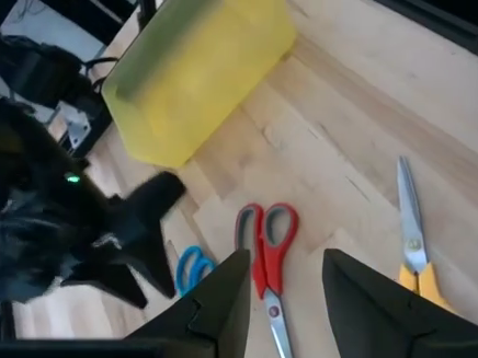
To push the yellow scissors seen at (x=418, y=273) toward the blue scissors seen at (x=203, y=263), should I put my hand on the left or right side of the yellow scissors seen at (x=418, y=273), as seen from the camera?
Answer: Right.
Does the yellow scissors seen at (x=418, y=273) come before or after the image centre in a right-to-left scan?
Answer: Before.
